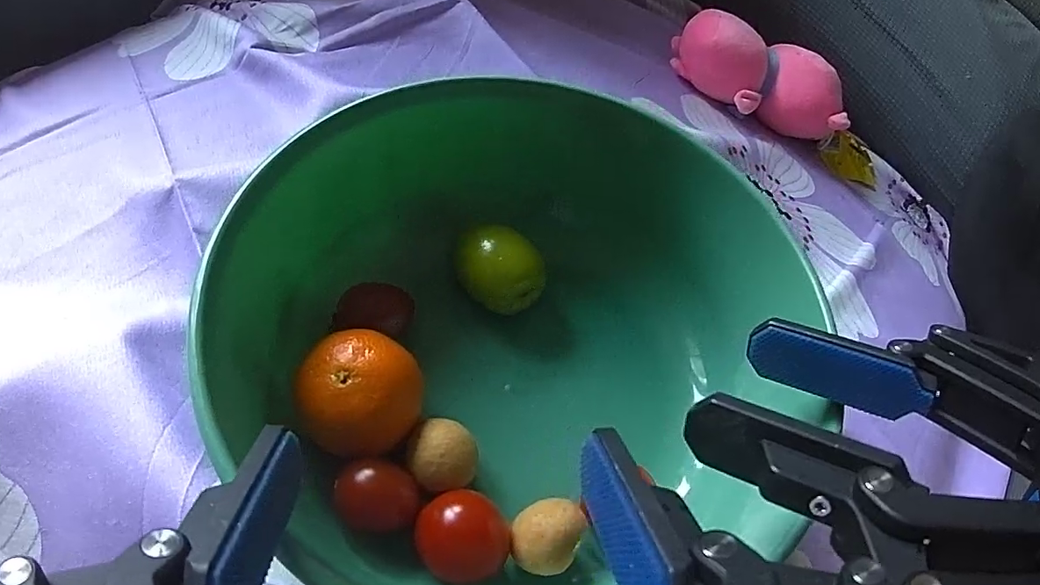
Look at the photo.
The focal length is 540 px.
Rebuilding this photo as paper cutout layers, should the green fruit near x=499, y=270 be placed in front of the pink plush toy near x=762, y=75? Return JSON.
=> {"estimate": "yes"}
If a cord tied at the lens exactly reached the pink plush toy near x=762, y=75, would it be too short for the green fruit near x=499, y=270? Return JSON.
=> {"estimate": "no"}
A list of the two items meant to run from left to right was accidentally written right to left. Which item heads that mistaken list, the pink plush toy near x=762, y=75 or the green fruit near x=499, y=270? Return JSON.
=> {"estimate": "the pink plush toy"}
Does the pink plush toy near x=762, y=75 sit sideways between the green fruit near x=499, y=270 and the image's left edge? Return JSON.
=> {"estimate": "no"}
